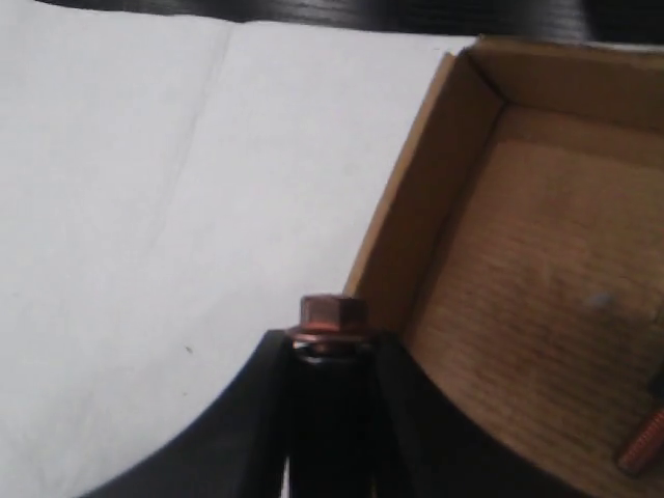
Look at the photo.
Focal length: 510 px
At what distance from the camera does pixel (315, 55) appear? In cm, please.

Estimated at 26.4 cm.

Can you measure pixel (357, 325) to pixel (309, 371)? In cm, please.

Estimated: 1.4 cm.

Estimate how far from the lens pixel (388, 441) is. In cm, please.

Looks like 8.8 cm.

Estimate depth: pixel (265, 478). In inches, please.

That's 2.8 in.

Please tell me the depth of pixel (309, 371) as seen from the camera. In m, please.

I'd estimate 0.101 m.

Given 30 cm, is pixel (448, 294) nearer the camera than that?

yes

